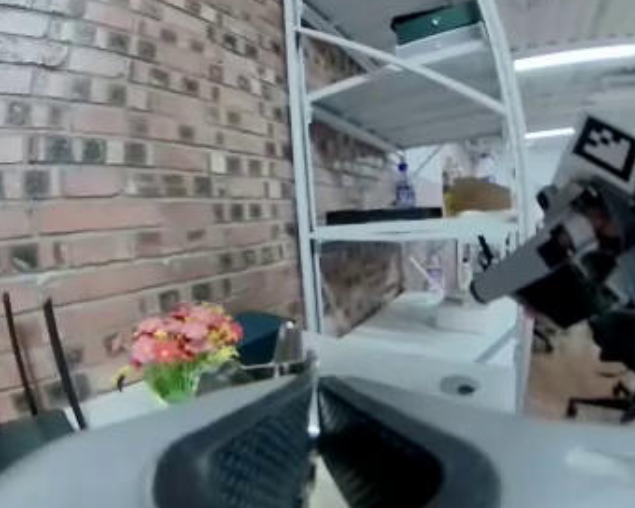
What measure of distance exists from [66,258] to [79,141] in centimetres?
20.8

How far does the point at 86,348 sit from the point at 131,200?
284 millimetres

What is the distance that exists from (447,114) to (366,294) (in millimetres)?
806

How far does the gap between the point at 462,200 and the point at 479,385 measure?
0.512m

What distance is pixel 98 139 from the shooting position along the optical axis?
1.321ft

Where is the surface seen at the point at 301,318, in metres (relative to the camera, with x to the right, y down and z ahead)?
(-0.049, 0.205, 0.879)

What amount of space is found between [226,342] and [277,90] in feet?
2.470

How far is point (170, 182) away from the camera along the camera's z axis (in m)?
0.529

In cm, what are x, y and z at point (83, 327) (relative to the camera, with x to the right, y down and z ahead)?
(-40.4, 13.3, 39.2)

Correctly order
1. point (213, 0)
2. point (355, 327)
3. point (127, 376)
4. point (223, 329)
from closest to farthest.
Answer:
point (223, 329) → point (127, 376) → point (213, 0) → point (355, 327)

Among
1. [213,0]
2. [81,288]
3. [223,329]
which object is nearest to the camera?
[223,329]

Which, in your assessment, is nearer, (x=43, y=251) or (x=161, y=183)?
(x=43, y=251)

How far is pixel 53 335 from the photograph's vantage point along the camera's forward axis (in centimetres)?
27.3

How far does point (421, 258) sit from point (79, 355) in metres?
1.875

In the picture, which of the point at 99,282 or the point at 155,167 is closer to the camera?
the point at 99,282

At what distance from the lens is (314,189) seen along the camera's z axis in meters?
0.937

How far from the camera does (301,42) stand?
0.764 m

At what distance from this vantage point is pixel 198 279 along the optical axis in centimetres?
58.9

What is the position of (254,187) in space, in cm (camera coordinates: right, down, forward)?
(-16.4, -17.5, 71.7)

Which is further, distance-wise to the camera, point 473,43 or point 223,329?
point 473,43

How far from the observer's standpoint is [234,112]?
65.2 cm

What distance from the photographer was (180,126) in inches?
21.08

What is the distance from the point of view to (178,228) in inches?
21.55
